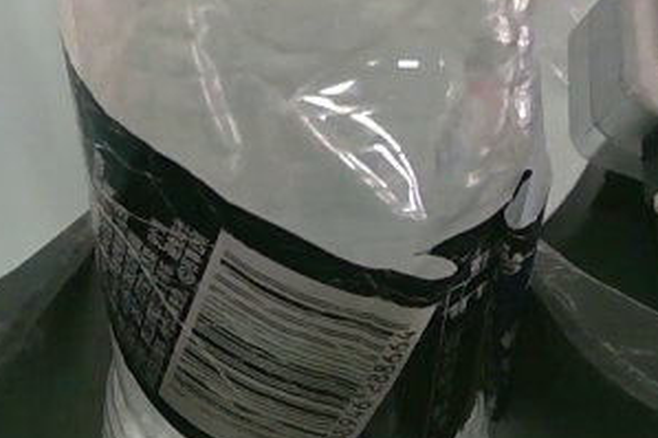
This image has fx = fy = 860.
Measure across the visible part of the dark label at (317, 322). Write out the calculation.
True size: about 5.1 cm
Edge pixels: (97, 247), (482, 378)
Size in pixels = sqrt((482 - 97)^2 + (378 - 247)^2) = 407 px
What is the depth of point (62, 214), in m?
0.25
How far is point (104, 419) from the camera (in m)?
0.13
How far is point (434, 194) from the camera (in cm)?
8.8
